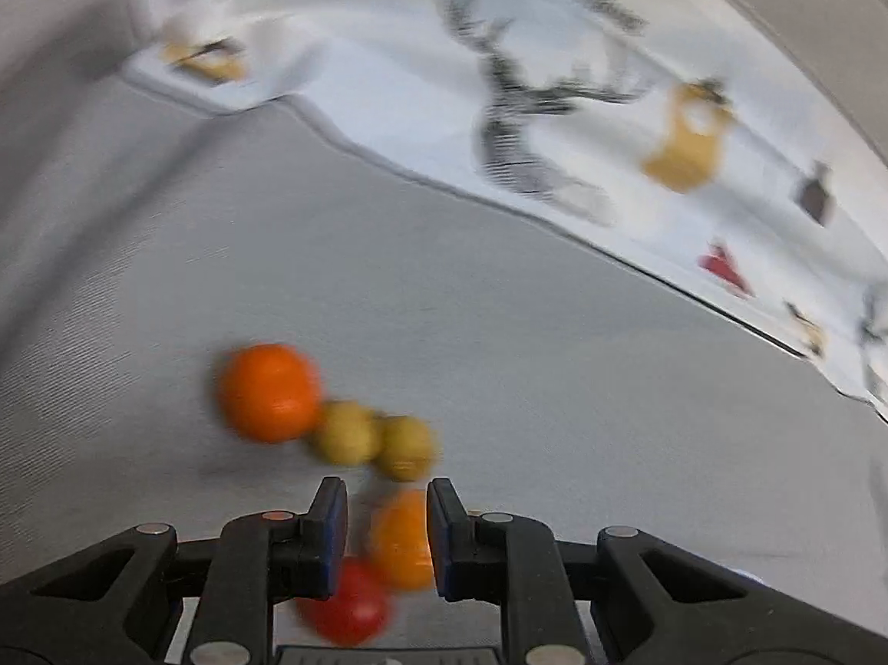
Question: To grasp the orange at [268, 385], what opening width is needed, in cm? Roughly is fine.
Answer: 4cm

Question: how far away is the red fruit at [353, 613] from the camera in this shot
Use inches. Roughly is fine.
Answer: 7in

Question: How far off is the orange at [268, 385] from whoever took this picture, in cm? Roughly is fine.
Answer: 21cm

